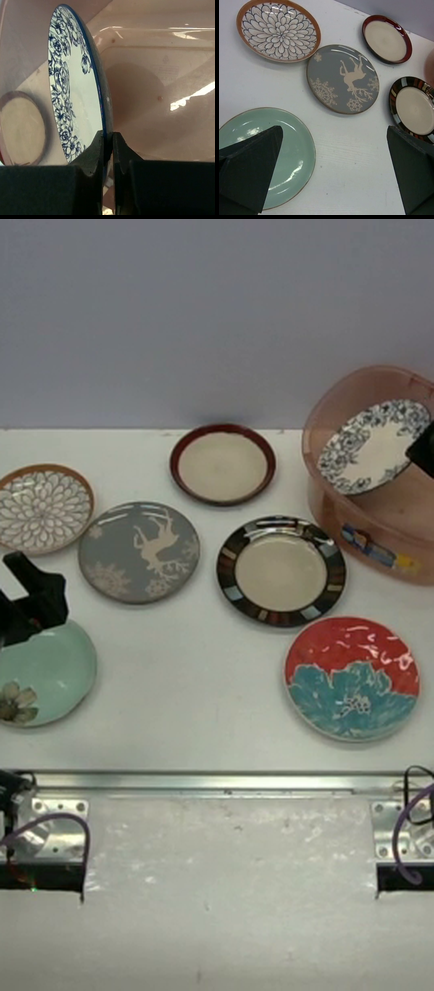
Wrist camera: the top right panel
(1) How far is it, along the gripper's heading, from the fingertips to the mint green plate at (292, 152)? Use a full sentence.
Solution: The forward distance from the fingertips along the gripper's pointing direction to the mint green plate at (292, 152) is 8.3 centimetres.
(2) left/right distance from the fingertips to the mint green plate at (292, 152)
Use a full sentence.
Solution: The lateral shift required before the jaws line up with the mint green plate at (292, 152) is 9.6 centimetres left.
